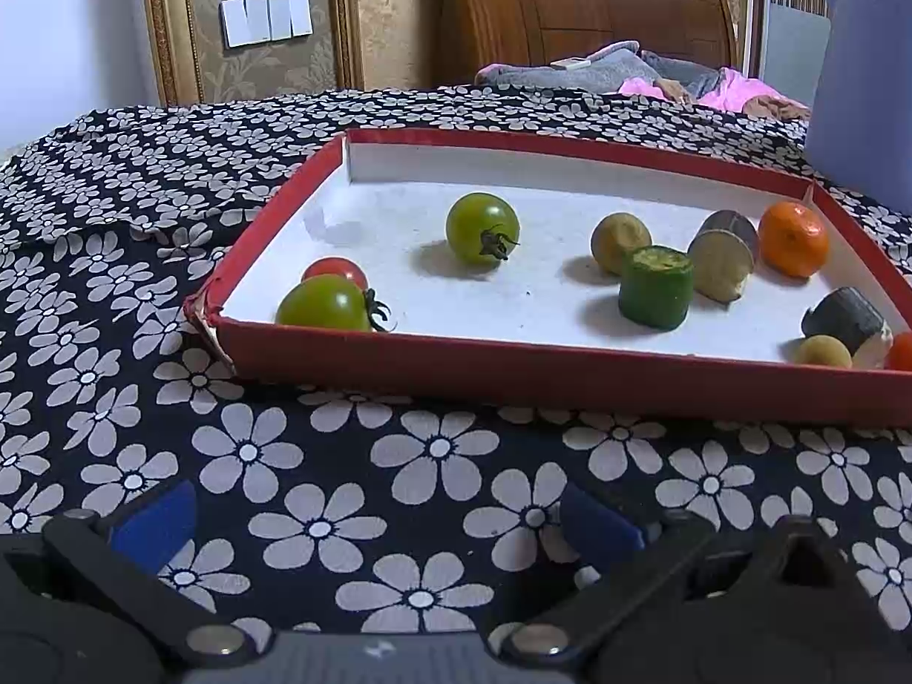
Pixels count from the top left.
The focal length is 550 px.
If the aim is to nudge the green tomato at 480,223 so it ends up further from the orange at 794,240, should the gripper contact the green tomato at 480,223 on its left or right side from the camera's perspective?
right

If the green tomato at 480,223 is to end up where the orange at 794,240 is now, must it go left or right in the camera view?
right

